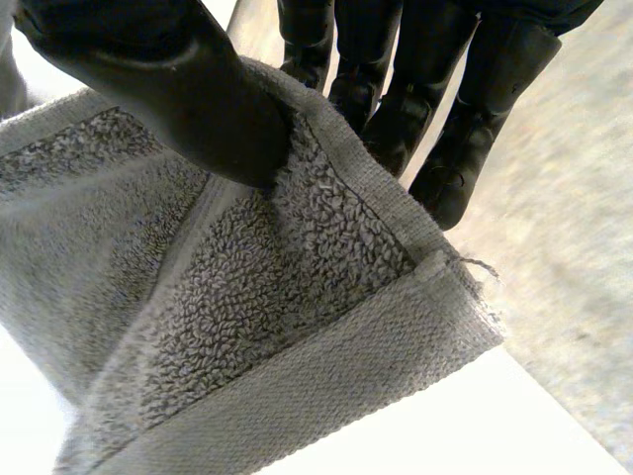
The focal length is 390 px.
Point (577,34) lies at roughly 20.8 inches from the camera.
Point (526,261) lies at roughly 23.8 inches from the camera.
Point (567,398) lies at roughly 23.3 inches from the camera.
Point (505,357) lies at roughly 24.8 inches from the camera.
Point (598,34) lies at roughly 20.2 inches from the camera.
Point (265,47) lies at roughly 35.4 inches from the camera.
